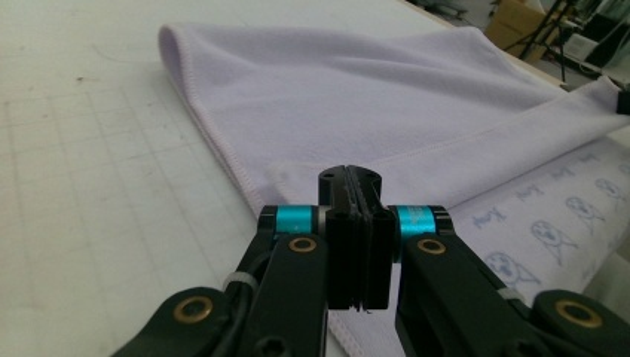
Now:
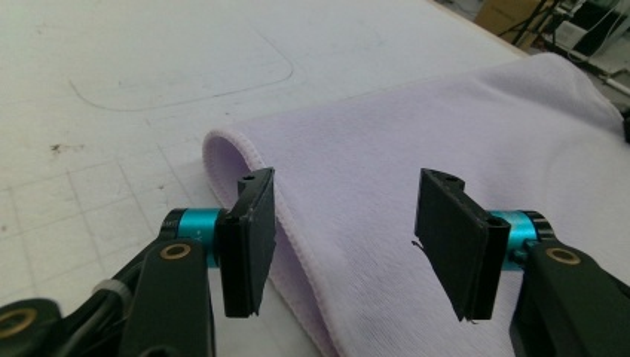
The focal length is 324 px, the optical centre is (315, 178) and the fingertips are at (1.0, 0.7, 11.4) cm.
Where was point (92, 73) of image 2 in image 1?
[108, 40]
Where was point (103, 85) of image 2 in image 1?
[115, 47]
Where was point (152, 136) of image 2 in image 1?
[146, 77]
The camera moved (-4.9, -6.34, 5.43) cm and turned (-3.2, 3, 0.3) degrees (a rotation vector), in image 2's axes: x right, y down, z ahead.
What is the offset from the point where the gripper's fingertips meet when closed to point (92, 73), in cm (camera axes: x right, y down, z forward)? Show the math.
Match in image 1: (108, 40)
Lens distortion: small
Corrected for the turn = (108, 40) rotated by (3.2, -3, -0.3) degrees = (76, 14)
Parallax in y = 14 - 73 = -59 px
Pixels from centre = 14 - 178 = -164 px
Depth = (focal length × move down - pixels from centre × move ahead) / parallax = (324 × (-6.34) - (-164) × 5.43) / (-59) = (-2054.16 - (-890.52)) / (-59) = -1163.64 / (-59) = 19.7 cm
Right of the camera ≈ -13.7 cm
Down from the camera ≈ -6.5 cm
Offset = (right, down, depth) - fingertips = (-13.7, -6.5, 19.7) - (1.0, 0.7, 11.4) = (-14.7, -7.2, 8.3) cm
Between the fingers? no
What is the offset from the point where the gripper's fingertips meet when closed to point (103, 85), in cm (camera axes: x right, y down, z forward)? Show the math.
Match in image 1: (115, 47)
Lens distortion: small
Corrected for the turn = (115, 47) rotated by (3.2, -3, -0.3) degrees = (84, 21)
Parallax in y = 21 - 85 = -64 px
Pixels from centre = 21 - 178 = -157 px
Depth = (focal length × move down - pixels from centre × move ahead) / parallax = (324 × (-6.34) - (-157) × 5.43) / (-64) = (-2054.16 - (-852.51)) / (-64) = -1201.65 / (-64) = 18.8 cm
Right of the camera ≈ -12.5 cm
Down from the camera ≈ -5.5 cm
Offset = (right, down, depth) - fingertips = (-12.5, -5.5, 18.8) - (1.0, 0.7, 11.4) = (-13.5, -6.2, 7.4) cm
Between the fingers? no
